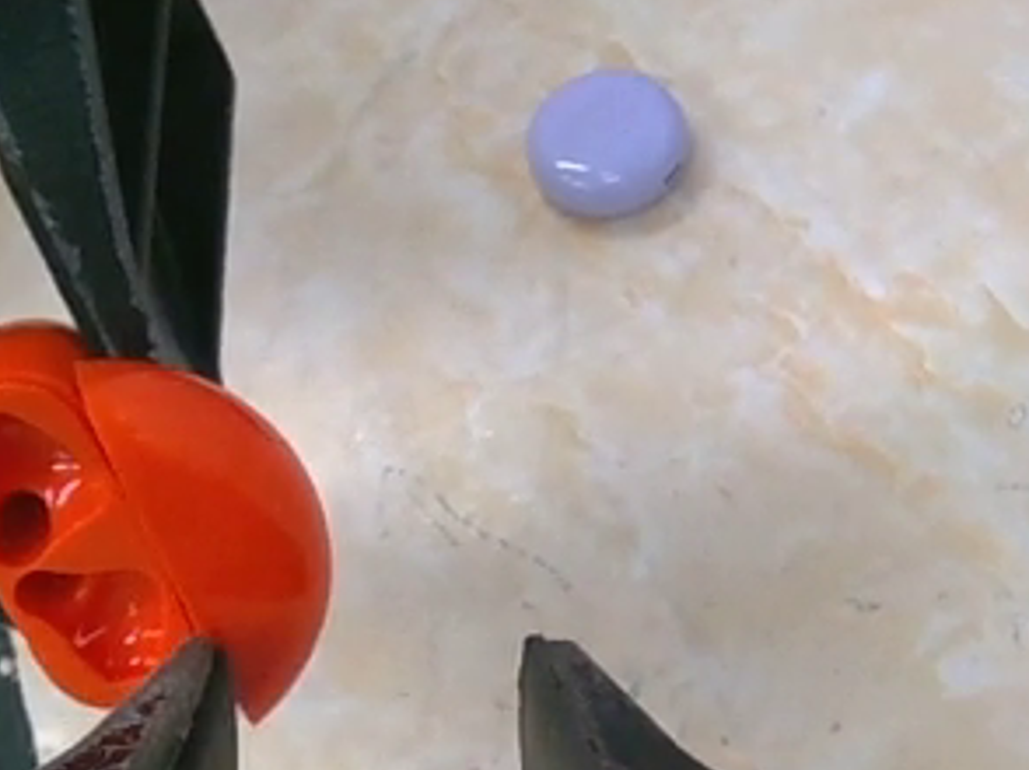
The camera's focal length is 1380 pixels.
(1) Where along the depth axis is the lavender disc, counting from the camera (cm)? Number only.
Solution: 41.6
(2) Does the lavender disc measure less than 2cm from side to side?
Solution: No.
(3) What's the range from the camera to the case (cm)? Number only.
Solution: 14.7
